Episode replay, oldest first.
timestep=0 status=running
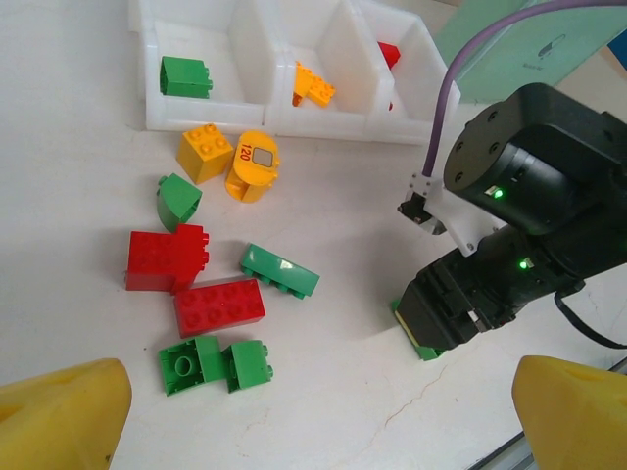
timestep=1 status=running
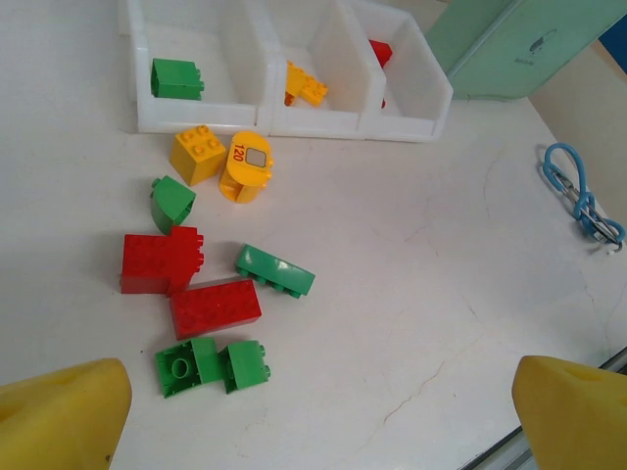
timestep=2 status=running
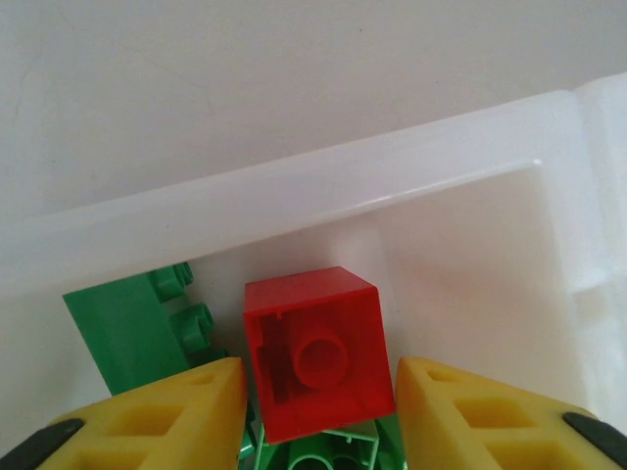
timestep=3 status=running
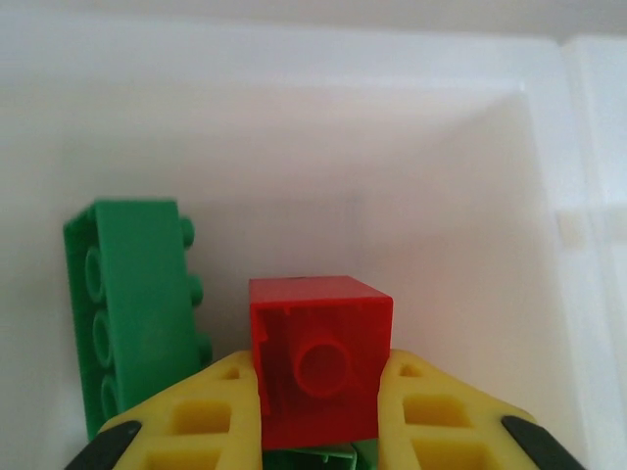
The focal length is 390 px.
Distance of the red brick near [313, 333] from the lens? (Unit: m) 0.082
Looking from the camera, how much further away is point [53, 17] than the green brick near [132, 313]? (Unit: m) 0.037
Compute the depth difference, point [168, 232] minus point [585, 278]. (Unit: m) -0.053
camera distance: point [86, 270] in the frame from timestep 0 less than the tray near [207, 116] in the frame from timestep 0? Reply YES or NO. YES
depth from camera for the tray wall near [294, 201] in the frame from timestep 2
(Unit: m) 0.123
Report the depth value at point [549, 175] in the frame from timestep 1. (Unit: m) 0.635
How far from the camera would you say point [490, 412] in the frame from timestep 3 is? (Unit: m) 0.064
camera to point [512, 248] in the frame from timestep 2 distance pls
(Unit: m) 0.141
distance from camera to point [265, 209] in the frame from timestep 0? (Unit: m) 0.369
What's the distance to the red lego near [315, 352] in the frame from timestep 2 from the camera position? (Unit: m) 0.090
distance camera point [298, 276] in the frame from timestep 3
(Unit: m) 0.126
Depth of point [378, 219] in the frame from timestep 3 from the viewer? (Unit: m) 0.135
